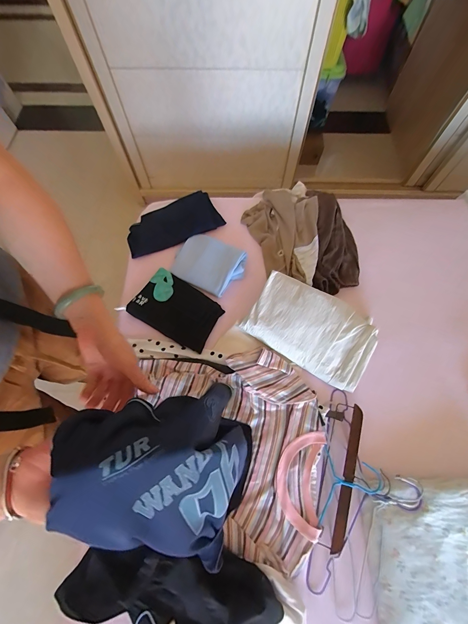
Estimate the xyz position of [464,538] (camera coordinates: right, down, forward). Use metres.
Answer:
(0.478, 0.470, 0.574)

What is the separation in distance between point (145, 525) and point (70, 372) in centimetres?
47.6

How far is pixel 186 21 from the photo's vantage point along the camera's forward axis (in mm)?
842

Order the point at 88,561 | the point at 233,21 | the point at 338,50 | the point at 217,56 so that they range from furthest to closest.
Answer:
the point at 338,50
the point at 217,56
the point at 233,21
the point at 88,561

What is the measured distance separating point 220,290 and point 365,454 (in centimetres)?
58.1

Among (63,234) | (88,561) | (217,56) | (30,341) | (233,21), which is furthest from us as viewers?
(217,56)

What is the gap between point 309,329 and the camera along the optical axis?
72.9cm

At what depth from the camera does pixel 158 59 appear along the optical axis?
0.938m

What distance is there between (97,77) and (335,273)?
1.054 m

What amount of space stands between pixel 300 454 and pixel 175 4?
1286mm

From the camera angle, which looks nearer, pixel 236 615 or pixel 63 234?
pixel 63 234

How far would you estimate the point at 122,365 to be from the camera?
0.386m

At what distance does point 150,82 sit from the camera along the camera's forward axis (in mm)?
1006

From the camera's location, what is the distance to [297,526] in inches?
23.77

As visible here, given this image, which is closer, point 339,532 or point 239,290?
point 339,532

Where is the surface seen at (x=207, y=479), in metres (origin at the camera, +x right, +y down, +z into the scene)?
(-0.030, 0.189, 0.313)

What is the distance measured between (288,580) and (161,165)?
5.120 feet

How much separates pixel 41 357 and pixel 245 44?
107.4 cm

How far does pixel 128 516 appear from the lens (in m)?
0.264

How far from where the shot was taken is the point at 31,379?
0.491m

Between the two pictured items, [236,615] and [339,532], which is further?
[339,532]

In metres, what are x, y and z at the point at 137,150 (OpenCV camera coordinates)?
(-0.429, -0.721, 1.237)

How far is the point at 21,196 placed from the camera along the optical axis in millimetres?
321
